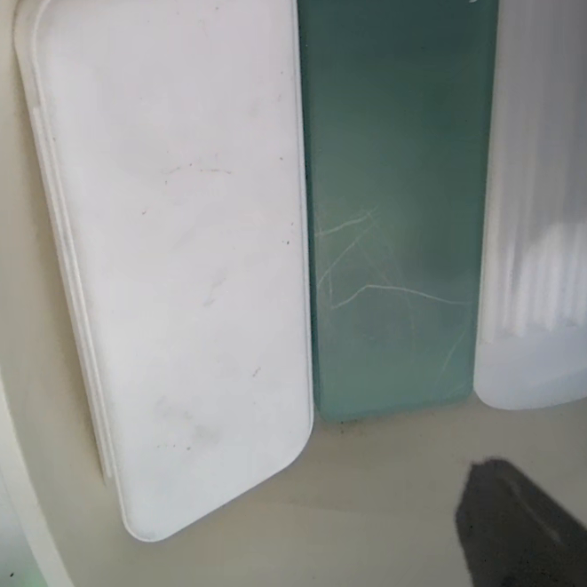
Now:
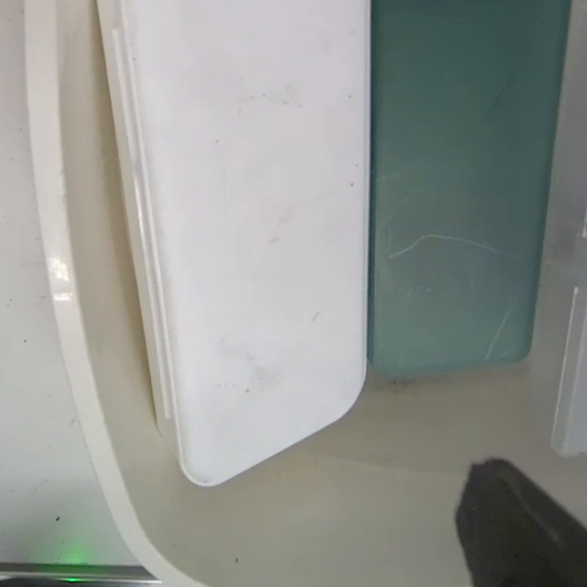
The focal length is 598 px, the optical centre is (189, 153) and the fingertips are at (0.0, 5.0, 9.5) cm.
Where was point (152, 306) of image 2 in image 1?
[89, 373]
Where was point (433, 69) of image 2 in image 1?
[367, 126]
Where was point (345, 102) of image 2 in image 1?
[277, 165]
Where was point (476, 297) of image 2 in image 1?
[418, 341]
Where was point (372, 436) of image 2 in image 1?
[324, 479]
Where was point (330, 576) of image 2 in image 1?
out of view
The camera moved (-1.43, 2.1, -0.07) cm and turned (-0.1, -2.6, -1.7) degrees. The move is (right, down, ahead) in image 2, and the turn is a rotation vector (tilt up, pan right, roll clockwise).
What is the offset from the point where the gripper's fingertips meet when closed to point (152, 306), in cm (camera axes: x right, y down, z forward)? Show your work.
Same point in image 1: (89, 373)
Lens distortion: small
Corrected for the turn = (89, 373) rotated by (0.1, 2.6, 1.7) degrees = (110, 368)
Disparity in y = 368 - 306 = 62 px
Pixels from centre = 368 - 153 = 215 px
Depth = (focal length * move down - pixels from centre * move ahead) / disparity = (598 * 2.1 - 215 * (-0.07)) / 62 = (1255.8 - (-15.05)) / 62 = 1270.85 / 62 = 20.5 cm
Right of the camera ≈ -1.3 cm
Down from the camera ≈ 4.9 cm
From the fingertips = (right, down, depth) - fingertips = (-1.3, 4.9, 20.5) - (0.0, 5.0, 9.5) = (-1.3, -0.1, 11.0) cm
Between the fingers? no
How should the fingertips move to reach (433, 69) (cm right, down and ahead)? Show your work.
Same point in image 1: (367, 126)
Lens distortion: small
Corrected for the turn = (367, 126) rotated by (0.1, 2.6, 1.7) degrees = (398, 130)
Disparity in y = 130 - 69 = 61 px
Pixels from centre = 130 - 153 = -23 px
Depth = (focal length * move down - pixels from centre * move ahead) / disparity = (598 * 2.1 - (-23) * (-0.07)) / 61 = (1255.8 - 1.61) / 61 = 1254.19 / 61 = 20.6 cm
Right of the camera ≈ 8.5 cm
Down from the camera ≈ -2.7 cm
From the fingertips = (right, down, depth) - fingertips = (8.5, -2.7, 20.6) - (0.0, 5.0, 9.5) = (8.5, -7.7, 11.1) cm
Between the fingers? no
